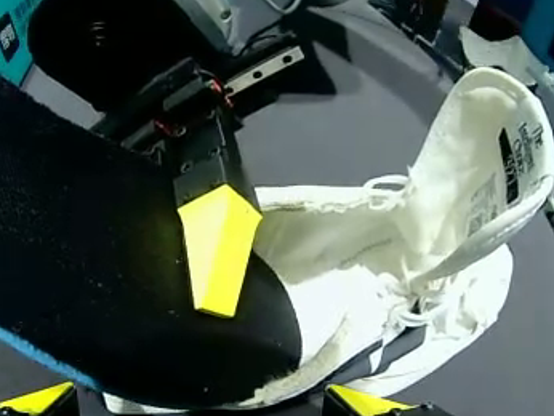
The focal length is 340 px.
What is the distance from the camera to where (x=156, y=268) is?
8.9cm

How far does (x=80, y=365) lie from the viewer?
55 millimetres

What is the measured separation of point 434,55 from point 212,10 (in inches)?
116.26

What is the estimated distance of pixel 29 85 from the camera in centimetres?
31.6

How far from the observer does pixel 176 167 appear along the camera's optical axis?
0.406ft

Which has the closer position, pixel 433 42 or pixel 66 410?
pixel 66 410

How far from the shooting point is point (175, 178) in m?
0.116

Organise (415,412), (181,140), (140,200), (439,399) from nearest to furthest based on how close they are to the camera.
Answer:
(415,412) < (140,200) < (181,140) < (439,399)

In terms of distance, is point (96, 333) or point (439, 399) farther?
point (439, 399)

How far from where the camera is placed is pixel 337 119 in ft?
1.087

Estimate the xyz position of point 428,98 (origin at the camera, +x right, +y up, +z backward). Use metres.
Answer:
(0.204, 0.151, -0.405)

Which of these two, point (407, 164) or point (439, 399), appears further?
point (407, 164)

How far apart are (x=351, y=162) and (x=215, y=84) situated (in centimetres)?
18.2

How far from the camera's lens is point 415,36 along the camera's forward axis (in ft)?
8.243

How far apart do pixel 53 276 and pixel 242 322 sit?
73mm

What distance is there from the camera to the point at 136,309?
0.076m

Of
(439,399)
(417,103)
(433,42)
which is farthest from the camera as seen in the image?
(433,42)

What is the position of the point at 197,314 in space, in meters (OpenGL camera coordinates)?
(-0.024, -0.032, -0.097)

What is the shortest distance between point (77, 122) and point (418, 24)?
3.145m

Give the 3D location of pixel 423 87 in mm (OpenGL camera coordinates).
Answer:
(207, 173, -422)

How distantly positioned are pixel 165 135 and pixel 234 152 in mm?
38

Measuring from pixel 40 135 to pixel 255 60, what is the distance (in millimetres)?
99

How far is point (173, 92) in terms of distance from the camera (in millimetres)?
136
